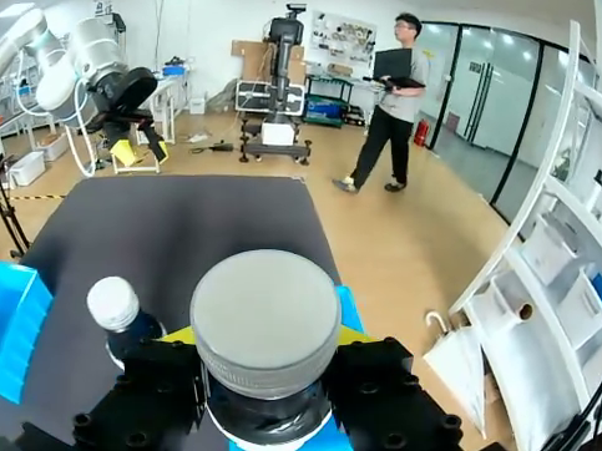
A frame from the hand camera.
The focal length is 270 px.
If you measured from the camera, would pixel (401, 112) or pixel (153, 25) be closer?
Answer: pixel (401, 112)
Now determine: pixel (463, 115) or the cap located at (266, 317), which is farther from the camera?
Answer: pixel (463, 115)
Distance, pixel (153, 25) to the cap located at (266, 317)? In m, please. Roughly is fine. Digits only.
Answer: 4.6
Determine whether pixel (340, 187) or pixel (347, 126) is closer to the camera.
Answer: pixel (340, 187)
